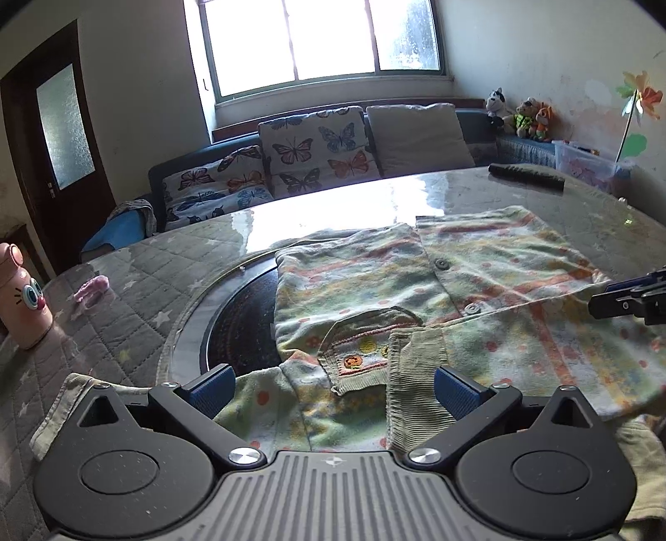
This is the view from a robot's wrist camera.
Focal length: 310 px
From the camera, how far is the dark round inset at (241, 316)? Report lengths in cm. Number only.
27.5
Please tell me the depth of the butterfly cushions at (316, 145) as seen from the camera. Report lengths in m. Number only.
1.543
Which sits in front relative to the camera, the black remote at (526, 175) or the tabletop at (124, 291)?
tabletop
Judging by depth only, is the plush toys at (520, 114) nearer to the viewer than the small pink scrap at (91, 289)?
no
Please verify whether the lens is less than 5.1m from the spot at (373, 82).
yes
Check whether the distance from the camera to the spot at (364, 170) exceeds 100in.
no
